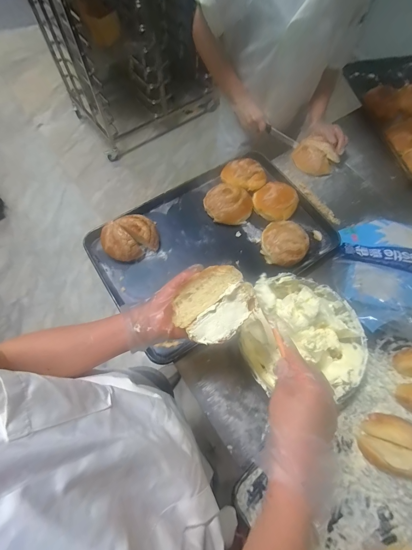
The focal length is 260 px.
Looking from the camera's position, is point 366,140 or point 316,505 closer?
point 316,505

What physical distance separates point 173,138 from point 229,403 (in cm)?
193.4

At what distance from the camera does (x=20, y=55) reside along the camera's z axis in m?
2.012

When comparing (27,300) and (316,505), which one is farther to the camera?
(27,300)

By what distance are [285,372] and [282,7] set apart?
2.834 feet

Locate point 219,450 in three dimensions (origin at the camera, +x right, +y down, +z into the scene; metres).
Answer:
(0.056, 0.753, 1.119)

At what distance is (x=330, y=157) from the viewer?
0.817m

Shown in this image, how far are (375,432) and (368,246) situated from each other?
0.442m

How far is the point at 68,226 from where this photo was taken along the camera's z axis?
157.6cm

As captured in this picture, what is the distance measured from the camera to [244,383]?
0.584m

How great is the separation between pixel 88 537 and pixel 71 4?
2084 millimetres

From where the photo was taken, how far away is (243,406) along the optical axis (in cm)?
57.1

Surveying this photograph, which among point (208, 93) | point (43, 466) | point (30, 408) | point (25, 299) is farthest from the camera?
point (208, 93)

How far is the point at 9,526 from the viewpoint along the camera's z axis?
6.51 inches

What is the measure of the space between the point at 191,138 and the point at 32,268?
1434mm

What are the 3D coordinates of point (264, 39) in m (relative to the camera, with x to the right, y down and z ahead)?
(0.161, -0.646, 0.716)

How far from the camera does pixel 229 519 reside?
43.2 cm

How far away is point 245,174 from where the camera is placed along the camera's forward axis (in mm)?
748

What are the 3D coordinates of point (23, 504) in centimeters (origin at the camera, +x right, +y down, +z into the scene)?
(-12.3, 15.4, 17.5)

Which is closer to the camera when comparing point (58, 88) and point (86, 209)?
point (86, 209)

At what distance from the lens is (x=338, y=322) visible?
57.9 cm

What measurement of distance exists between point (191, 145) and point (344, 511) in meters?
2.119

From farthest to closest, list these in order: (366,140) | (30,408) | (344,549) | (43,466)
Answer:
(366,140), (344,549), (30,408), (43,466)
